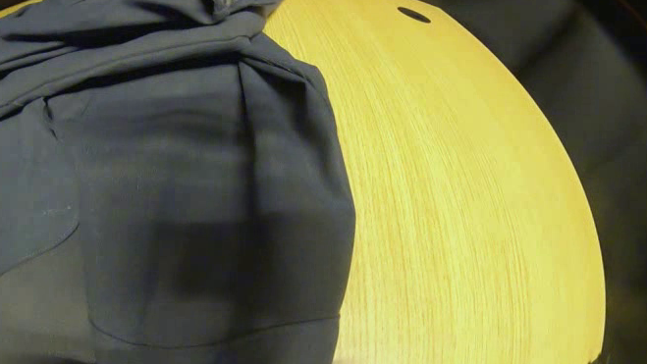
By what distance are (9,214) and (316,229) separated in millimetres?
177

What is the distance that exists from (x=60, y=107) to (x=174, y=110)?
91mm

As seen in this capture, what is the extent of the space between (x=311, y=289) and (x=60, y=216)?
0.139 metres

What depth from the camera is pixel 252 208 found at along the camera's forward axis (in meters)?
0.151

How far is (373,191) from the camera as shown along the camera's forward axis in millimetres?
194

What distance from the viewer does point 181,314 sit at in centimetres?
11.5

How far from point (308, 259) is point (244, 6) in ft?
0.768

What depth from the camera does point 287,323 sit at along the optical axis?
0.120 meters

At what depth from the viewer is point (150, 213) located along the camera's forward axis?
13.7 centimetres

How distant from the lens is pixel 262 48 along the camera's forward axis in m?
0.215

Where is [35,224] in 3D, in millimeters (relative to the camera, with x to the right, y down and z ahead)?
(-152, 19, 117)

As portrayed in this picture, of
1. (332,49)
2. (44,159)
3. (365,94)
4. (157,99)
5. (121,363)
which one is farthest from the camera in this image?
(332,49)

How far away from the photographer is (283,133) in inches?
7.33

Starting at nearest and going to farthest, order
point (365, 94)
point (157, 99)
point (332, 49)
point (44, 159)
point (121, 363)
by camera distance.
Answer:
point (121, 363) → point (44, 159) → point (157, 99) → point (365, 94) → point (332, 49)

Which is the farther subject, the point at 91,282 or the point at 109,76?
the point at 109,76

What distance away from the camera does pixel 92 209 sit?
0.130 meters

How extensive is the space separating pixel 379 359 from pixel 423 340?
3.1cm

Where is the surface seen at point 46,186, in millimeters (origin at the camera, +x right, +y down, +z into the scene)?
(-155, -5, 130)

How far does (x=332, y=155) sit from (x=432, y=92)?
0.177 meters

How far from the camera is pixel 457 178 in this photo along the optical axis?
226 millimetres

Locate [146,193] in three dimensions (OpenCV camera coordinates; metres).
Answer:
(-0.089, 0.005, 0.142)

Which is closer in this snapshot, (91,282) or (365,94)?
(91,282)

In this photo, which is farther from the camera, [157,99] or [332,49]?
[332,49]
